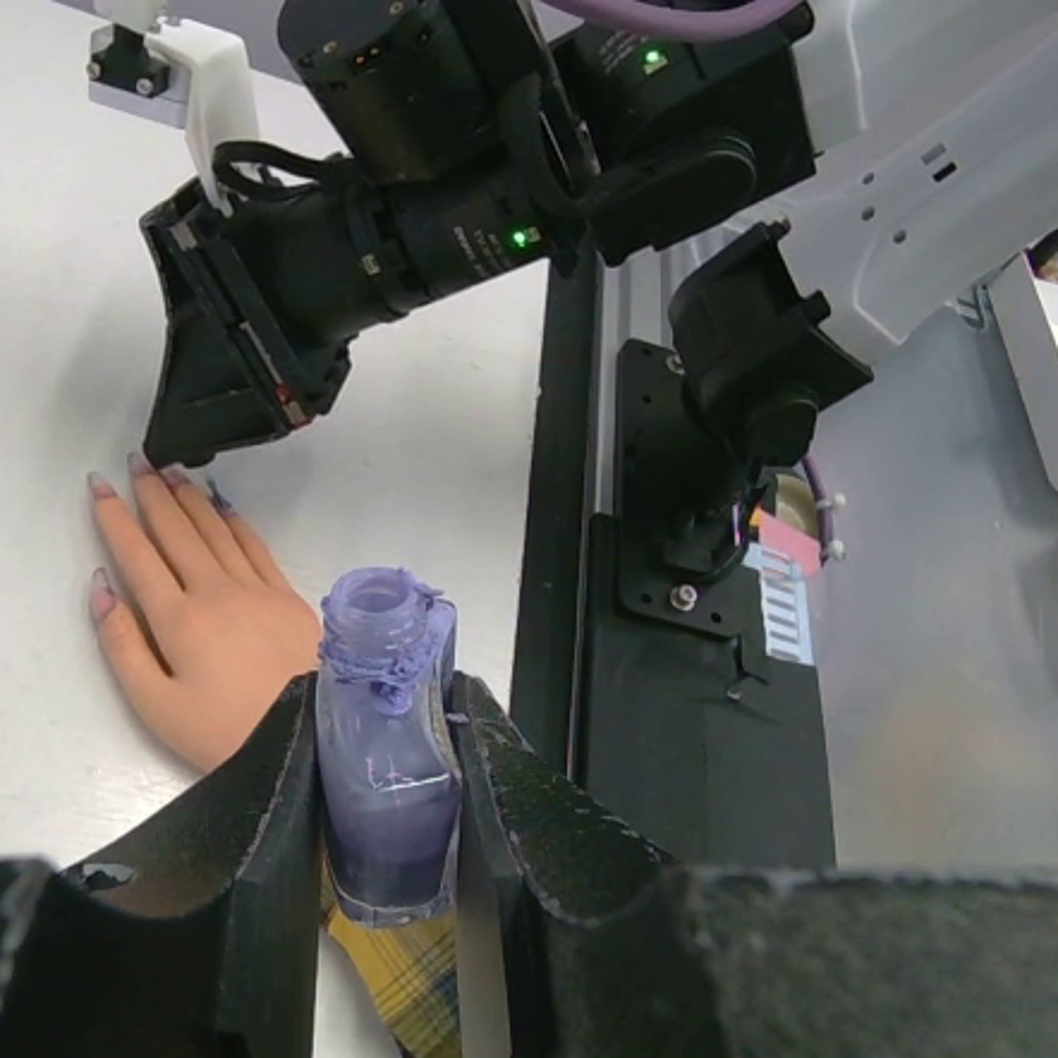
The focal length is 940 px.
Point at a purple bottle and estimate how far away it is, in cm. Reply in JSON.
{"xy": [386, 652], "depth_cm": 11.9}
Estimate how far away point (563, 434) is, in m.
0.536
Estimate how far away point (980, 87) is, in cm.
35.1
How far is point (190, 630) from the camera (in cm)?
38.2
